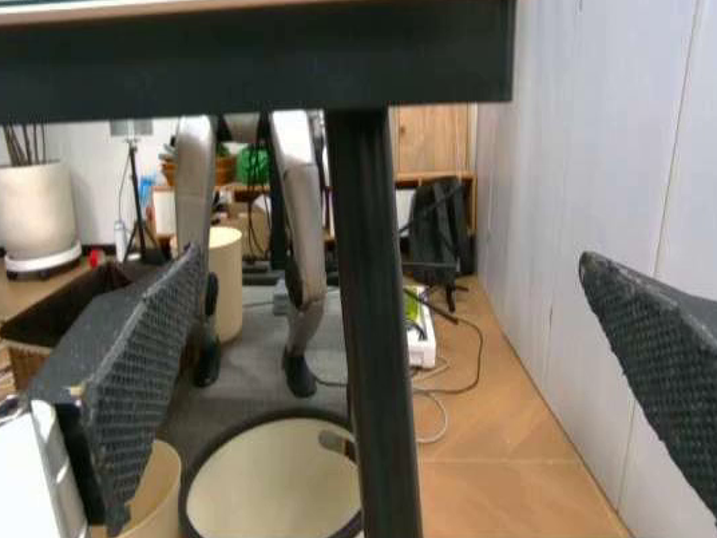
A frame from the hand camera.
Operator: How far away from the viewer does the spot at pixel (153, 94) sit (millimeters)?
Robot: 223 millimeters
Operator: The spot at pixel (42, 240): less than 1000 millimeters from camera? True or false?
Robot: false
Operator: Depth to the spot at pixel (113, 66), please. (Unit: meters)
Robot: 0.218 meters
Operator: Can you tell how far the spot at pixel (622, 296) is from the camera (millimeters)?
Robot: 98 millimeters
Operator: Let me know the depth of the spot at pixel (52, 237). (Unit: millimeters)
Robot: 2427 millimeters
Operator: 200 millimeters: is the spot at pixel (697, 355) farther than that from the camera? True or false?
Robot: false
